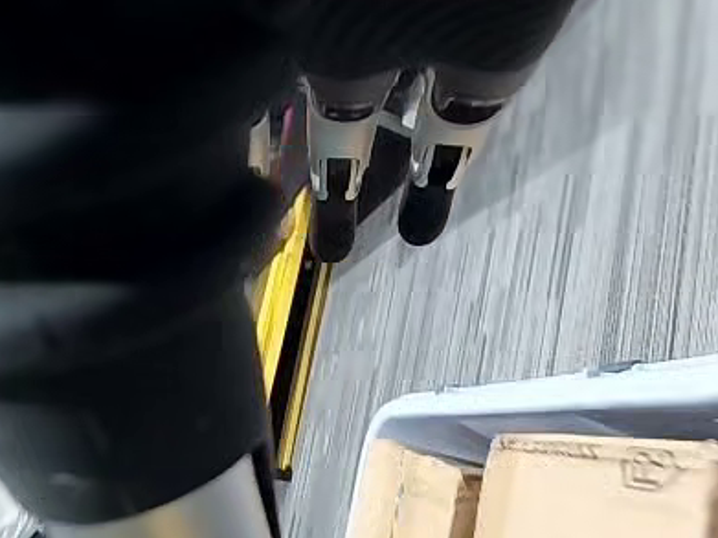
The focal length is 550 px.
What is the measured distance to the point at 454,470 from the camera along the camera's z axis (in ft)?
1.369

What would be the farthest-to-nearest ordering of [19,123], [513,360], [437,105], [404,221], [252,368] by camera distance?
[513,360] → [404,221] → [437,105] → [252,368] → [19,123]

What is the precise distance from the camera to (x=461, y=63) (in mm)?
86

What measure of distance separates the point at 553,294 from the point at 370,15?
1094 mm

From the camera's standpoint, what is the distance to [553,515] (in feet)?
1.088

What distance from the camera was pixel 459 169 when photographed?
0.157m

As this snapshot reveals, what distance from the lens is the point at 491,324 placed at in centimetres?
126.4

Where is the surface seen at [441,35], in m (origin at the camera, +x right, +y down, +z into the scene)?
(0.010, -0.030, 0.080)

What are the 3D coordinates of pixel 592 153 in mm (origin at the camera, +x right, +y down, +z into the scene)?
(428, -208, 1126)

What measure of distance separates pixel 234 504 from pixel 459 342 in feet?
4.369

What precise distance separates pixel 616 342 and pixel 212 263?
0.965 m

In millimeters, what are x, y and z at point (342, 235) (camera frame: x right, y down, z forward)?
(-6, -10, 176)

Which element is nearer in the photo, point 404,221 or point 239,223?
point 239,223

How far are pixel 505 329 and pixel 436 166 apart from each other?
3.637 feet

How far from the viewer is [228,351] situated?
0.225 feet

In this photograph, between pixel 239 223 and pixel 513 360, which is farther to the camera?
pixel 513 360

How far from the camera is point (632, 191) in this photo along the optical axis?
1.000 metres

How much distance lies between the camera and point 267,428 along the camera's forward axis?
0.270 feet

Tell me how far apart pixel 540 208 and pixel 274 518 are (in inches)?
47.86

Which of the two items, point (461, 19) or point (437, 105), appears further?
point (437, 105)

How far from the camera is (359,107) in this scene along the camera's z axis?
0.135m

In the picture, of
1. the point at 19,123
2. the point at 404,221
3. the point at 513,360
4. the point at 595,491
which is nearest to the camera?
the point at 19,123
